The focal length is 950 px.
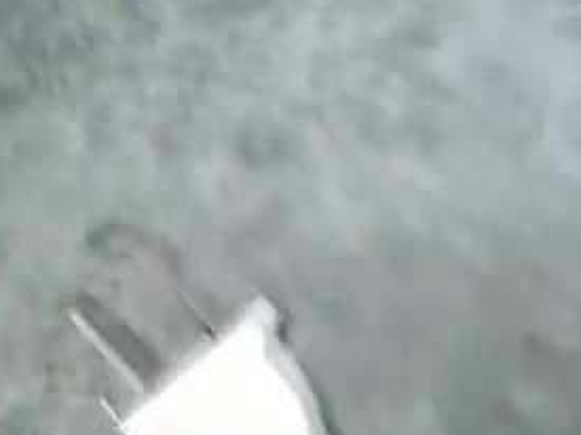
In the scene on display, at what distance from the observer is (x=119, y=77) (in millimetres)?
118

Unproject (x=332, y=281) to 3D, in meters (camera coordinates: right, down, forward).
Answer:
(0.006, 0.009, 0.126)

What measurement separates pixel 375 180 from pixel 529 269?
0.023 m

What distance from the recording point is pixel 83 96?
119 millimetres

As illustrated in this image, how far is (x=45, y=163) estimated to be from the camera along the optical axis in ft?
0.401

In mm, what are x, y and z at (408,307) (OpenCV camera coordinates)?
(16, 12, 127)

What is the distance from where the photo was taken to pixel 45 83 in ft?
0.389

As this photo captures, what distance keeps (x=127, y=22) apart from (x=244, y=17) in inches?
0.55

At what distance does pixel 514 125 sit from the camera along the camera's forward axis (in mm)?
119

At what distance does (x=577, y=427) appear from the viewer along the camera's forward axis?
13.2 cm

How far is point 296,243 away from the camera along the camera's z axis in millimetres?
125

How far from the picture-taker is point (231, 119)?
12.0 centimetres

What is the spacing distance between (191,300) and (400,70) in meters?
0.040

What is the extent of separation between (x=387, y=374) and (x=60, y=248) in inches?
1.88
